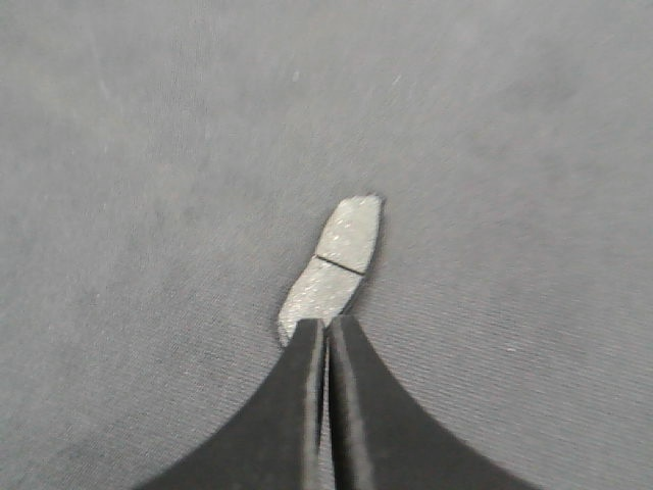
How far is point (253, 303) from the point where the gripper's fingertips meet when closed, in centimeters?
18.5

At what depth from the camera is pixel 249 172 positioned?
33.3cm

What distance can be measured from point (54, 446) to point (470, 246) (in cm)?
26.1

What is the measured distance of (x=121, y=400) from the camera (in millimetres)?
287

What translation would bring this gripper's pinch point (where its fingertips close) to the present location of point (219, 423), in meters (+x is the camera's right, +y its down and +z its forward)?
(-0.058, 0.077, 0.157)

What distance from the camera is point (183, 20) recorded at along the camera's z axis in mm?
386

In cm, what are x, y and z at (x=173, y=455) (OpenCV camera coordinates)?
(-8.2, 12.3, 27.4)

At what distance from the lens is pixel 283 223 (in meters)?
0.32

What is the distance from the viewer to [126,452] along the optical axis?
0.28 meters

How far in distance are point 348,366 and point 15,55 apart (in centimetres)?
41.4

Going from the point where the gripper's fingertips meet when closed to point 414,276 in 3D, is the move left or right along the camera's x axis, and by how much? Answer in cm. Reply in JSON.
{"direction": "right", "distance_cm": 5.2}

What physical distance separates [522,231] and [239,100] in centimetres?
20.7

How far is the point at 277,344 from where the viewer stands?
0.949ft

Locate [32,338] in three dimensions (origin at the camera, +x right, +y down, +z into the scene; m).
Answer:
(-0.176, 0.066, 0.305)

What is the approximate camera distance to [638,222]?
0.30m

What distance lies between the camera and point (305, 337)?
4.13 inches

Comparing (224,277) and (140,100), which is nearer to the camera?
(224,277)

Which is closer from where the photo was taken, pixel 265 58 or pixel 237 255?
pixel 237 255

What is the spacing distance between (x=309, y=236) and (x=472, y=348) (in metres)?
0.11

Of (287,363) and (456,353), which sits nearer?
(287,363)

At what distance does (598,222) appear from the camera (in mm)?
298

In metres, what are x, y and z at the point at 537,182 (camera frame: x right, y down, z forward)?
(0.129, -0.028, 0.311)

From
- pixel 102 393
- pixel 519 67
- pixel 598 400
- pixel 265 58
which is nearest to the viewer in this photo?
pixel 598 400

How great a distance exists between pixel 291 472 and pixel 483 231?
0.26 metres

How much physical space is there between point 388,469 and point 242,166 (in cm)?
28.9

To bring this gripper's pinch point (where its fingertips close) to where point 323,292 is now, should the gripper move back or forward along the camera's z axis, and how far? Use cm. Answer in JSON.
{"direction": "forward", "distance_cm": 17.5}

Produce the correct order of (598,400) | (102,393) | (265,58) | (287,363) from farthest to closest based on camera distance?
(265,58) > (102,393) > (598,400) > (287,363)
